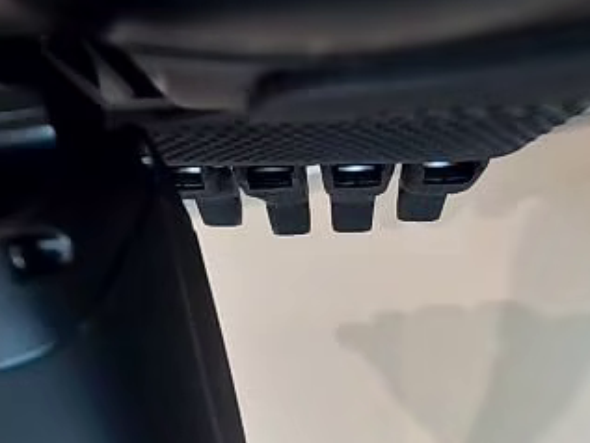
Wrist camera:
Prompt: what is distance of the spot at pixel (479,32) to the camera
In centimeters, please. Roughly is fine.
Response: Somewhere near 5 cm.

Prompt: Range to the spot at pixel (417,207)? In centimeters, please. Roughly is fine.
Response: Roughly 16 cm from the viewpoint.

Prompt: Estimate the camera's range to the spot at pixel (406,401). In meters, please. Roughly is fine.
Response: Roughly 0.25 m from the viewpoint.

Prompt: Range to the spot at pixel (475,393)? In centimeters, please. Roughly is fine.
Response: Maybe 23 cm.

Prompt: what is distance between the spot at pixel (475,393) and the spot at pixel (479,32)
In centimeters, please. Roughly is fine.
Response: Close to 21 cm.

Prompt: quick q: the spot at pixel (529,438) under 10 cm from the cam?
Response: No.

